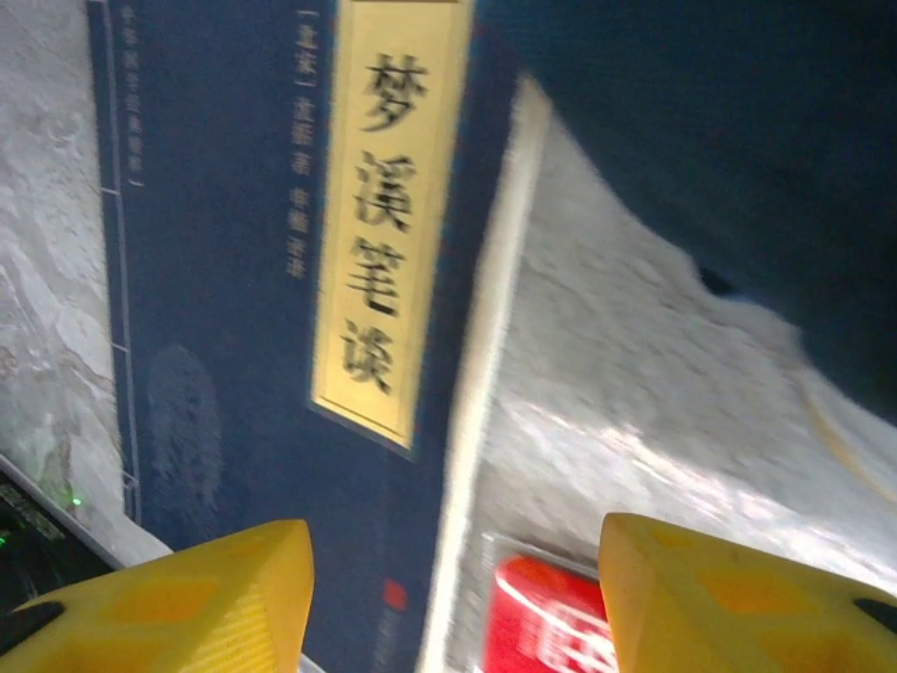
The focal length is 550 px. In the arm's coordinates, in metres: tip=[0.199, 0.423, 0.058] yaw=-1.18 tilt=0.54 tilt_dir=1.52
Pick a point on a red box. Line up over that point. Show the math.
Red box: pixel (554, 624)
Spot straight below the gripper: (533, 457)
Offset right in the image ≈ 0.009 m
Offset up in the image ≈ -0.037 m
Image right, in the arm's axes = (cos(yaw), sin(yaw)) = (cos(-1.18), sin(-1.18)) = (0.381, -0.925)
Image up, in the arm's axes = (-sin(yaw), cos(yaw)) = (0.925, 0.381)
Move = offset right × image right + offset up × image up = 0.009 × (0.381, -0.925) + (-0.037) × (0.925, 0.381) = (-0.031, -0.022) m
New position = tip + move = (0.199, 0.423) + (-0.031, -0.022) = (0.168, 0.401) m
Length of the move = √((-0.031)² + (-0.022)²) = 0.038 m
Lined up before moving (within 0.02 m)? 0.038 ≥ 0.02, so no
